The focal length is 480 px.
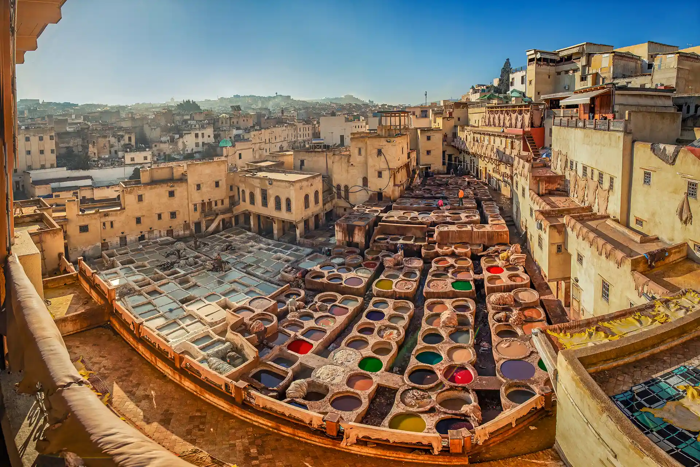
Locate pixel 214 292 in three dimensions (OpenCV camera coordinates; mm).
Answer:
(-7251, 3180, 25891)

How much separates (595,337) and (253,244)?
27.0 metres

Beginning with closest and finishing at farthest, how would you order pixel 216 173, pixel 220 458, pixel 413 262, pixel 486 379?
1. pixel 220 458
2. pixel 486 379
3. pixel 413 262
4. pixel 216 173

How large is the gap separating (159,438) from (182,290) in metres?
16.0

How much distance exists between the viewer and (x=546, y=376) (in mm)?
16844

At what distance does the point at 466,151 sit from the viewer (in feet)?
168

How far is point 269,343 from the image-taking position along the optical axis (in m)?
21.1

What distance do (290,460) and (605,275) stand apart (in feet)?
37.6

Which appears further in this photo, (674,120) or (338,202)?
(338,202)

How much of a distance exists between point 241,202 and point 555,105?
25859 mm

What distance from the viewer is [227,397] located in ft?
45.9

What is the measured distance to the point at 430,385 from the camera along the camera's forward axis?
1716cm

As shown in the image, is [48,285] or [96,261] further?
[96,261]

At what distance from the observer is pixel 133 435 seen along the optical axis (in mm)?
2973

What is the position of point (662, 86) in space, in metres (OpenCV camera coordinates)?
(21.06, -9.90, 32.53)

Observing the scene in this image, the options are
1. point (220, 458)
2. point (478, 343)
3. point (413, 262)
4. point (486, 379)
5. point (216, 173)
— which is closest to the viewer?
point (220, 458)

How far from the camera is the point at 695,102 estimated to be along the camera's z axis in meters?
25.1

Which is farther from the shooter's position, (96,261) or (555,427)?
(96,261)

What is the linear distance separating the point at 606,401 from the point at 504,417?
575cm

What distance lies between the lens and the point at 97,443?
9.61 feet

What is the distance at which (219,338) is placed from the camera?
821 inches

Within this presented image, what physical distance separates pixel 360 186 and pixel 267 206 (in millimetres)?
8026

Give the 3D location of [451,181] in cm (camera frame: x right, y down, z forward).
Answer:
(956, -491, 4556)
